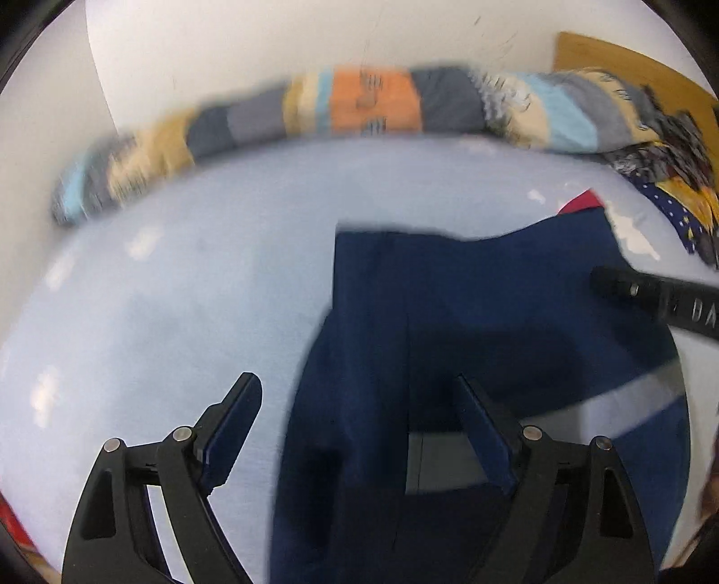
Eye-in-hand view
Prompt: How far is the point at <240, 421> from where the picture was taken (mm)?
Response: Maybe 85 mm.

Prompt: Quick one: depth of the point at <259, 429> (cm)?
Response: Somewhere near 15.3 cm.

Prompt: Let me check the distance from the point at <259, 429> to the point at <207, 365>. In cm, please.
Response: My estimate is 7.1 cm.

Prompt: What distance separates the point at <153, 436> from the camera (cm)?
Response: Approximately 14.9 cm.

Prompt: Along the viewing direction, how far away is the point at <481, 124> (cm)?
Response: It's roughly 37.7 cm from the lens.

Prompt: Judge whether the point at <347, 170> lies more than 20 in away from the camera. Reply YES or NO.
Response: NO

